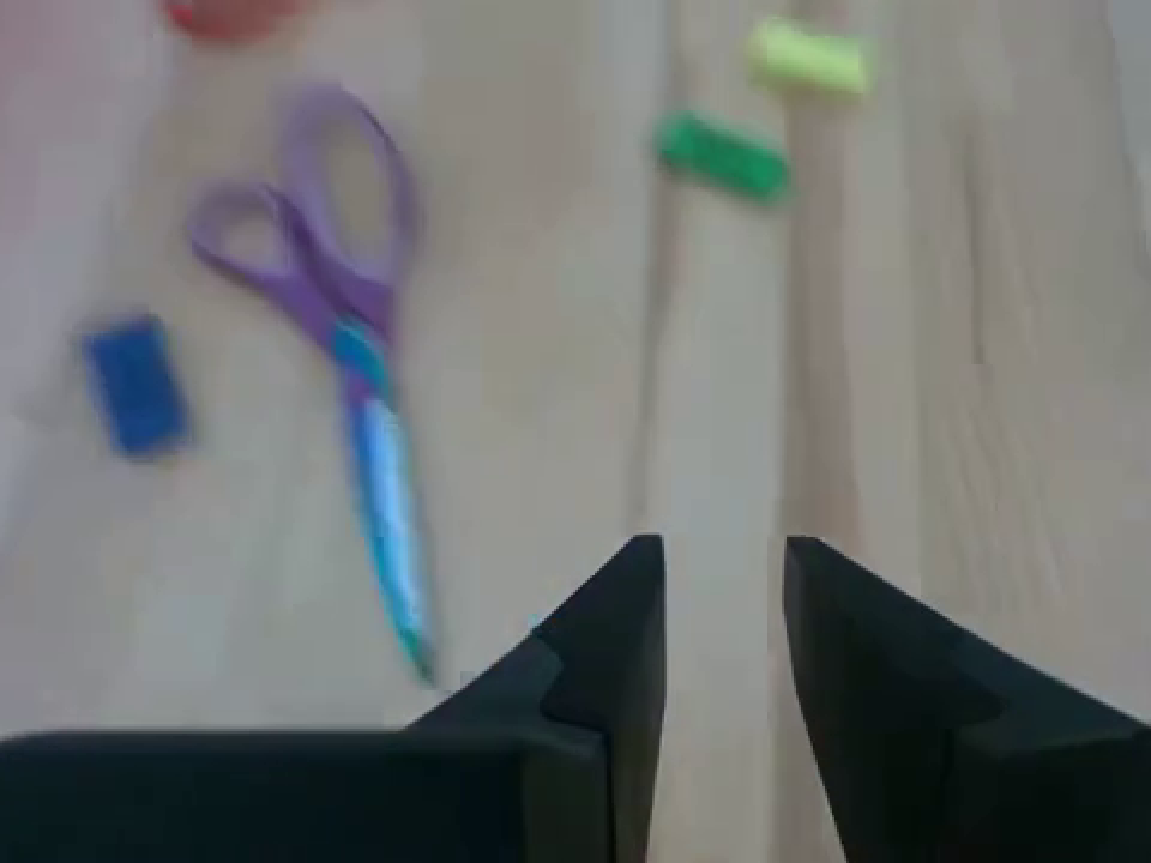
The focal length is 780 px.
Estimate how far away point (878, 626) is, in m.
0.077
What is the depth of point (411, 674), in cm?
22.2
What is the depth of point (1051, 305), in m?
0.277
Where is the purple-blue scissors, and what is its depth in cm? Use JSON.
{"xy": [334, 288], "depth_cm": 25.3}
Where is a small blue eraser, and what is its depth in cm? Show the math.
Position in the image: (137, 394)
Endpoints: (97, 399), (173, 377)
Apparent size = sqrt((173 - 97)^2 + (399 - 377)^2) = 79 px
True size: about 2.3 cm
Distance = focal length * true size / apparent size = 780 * 2.3 / 79 = 22.7 cm
